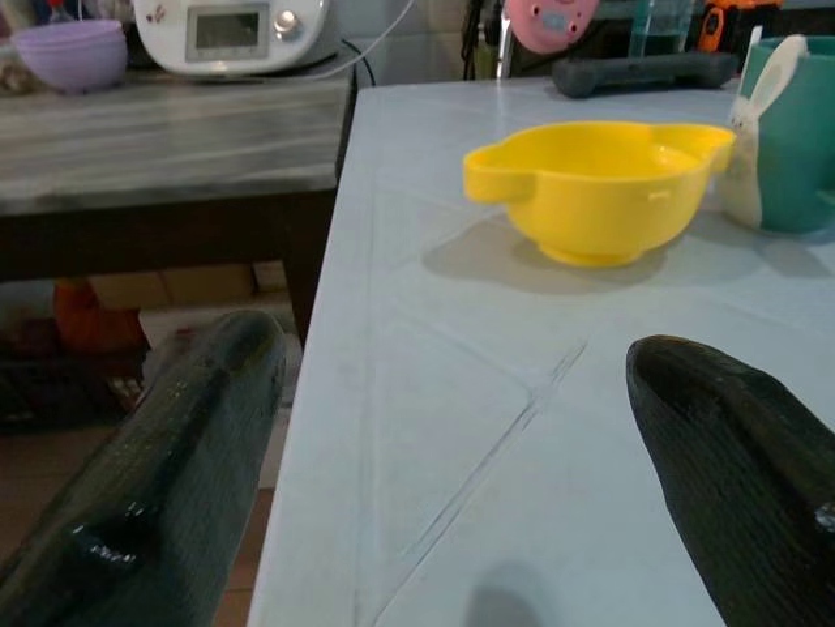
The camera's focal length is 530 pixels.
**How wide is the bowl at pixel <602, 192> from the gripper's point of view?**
4.6 inches

